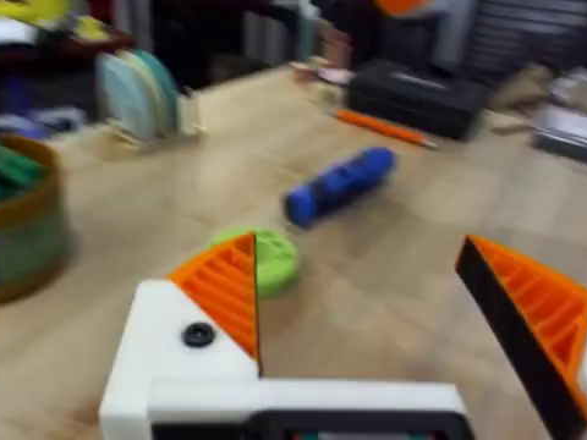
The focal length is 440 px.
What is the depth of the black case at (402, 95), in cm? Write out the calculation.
Actual size ≈ 22.1 cm
Opposite edges: (350, 82), (478, 114)
Size in pixels = √((478 - 350)² + (114 - 82)²) = 132 px
Depth = focal length × actual size / size in pixels = 440 × 22.1 / 132 = 73.7 cm
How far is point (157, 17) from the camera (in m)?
2.546
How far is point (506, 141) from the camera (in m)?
0.777
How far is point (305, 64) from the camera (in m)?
0.968
